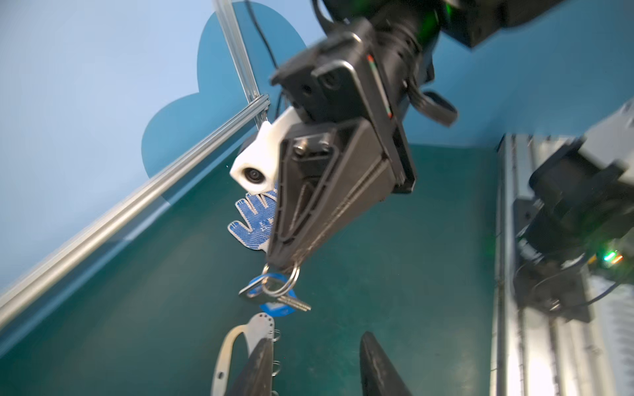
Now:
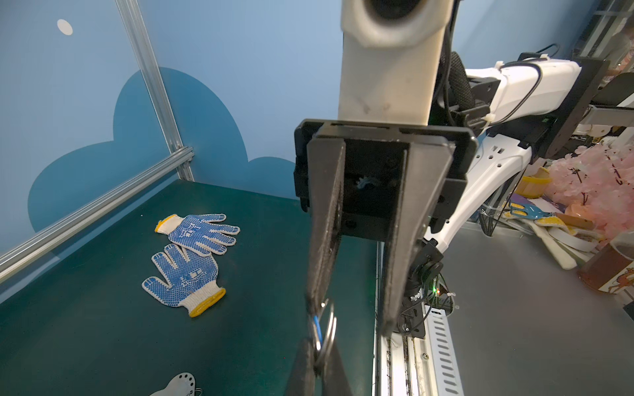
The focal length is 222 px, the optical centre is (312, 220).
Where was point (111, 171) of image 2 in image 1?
[200, 124]
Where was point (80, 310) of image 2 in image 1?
[183, 245]
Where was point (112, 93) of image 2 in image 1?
[192, 41]
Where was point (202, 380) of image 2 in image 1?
[281, 323]
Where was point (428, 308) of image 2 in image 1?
[597, 284]
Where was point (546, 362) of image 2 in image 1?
out of view
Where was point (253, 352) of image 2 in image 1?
[332, 304]
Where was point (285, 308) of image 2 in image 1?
[368, 261]
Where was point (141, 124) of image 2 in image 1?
[220, 73]
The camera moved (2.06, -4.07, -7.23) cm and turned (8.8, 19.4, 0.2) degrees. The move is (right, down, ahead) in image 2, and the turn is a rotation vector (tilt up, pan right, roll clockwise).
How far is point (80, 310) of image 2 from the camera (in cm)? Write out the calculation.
Match in image 1: (183, 245)
Lens distortion: small, but non-square pixels can throw off triangulation
Depth ~ 42.2 cm
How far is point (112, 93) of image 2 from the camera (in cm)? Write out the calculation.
Match in image 1: (192, 41)
Lens distortion: small, but non-square pixels can throw off triangulation
Depth ~ 55.6 cm
